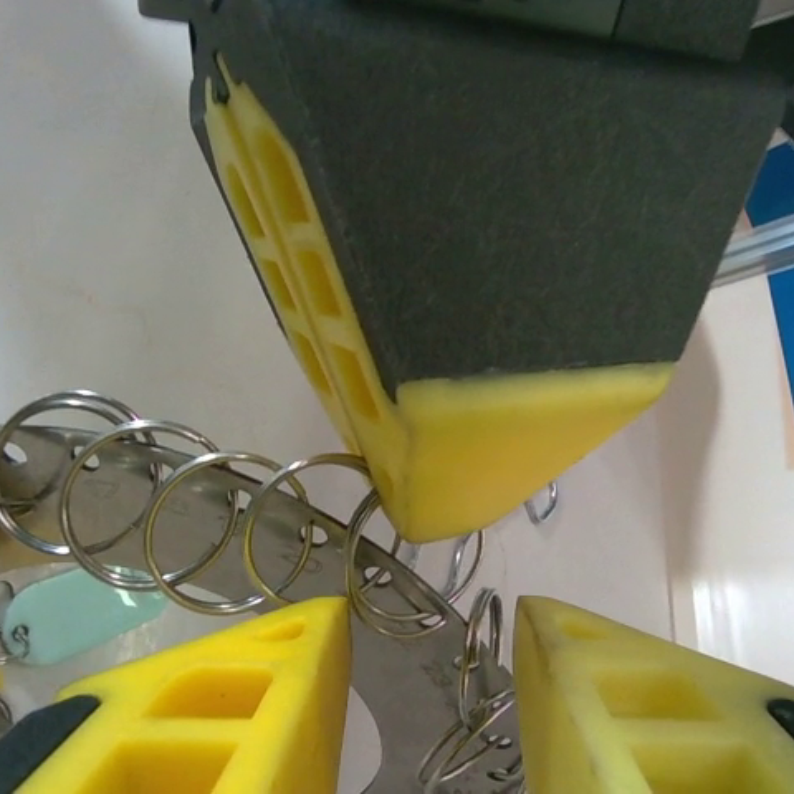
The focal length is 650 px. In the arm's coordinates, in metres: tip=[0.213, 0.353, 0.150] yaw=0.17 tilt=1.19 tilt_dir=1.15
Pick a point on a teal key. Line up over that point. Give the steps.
Teal key: pixel (68, 612)
Going straight down, the gripper lands at: (9, 646)
Gap right in the picture ≈ 0.013 m
Gap up in the picture ≈ 0.009 m
Picture right, in the arm's axes = (cos(yaw), sin(yaw)) = (cos(0.17), sin(0.17)) = (0.986, 0.169)
Picture up, in the arm's axes = (-sin(yaw), cos(yaw)) = (-0.169, 0.986)
Move = gap right · picture right + gap up · picture up = 0.013 · (0.986, 0.169) + 0.009 · (-0.169, 0.986) = (0.011, 0.011) m
Goal = tip + move = (0.213, 0.353) + (0.011, 0.011) = (0.224, 0.364) m
Length of the move = √(0.011² + 0.011²) = 0.016 m
Lined up before moving (within 0.02 m)? 0.016 < 0.02, so yes
